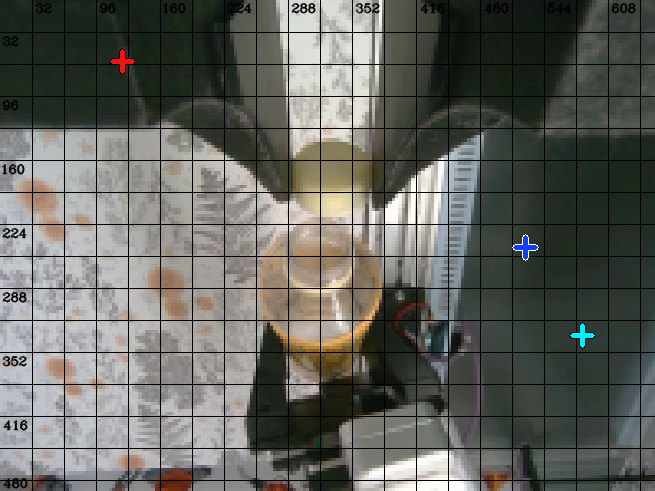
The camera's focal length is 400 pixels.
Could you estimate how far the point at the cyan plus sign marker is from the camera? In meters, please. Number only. 0.602
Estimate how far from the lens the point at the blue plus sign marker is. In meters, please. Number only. 0.527
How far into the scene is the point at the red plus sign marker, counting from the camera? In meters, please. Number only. 0.032
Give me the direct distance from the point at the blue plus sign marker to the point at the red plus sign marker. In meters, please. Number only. 0.569
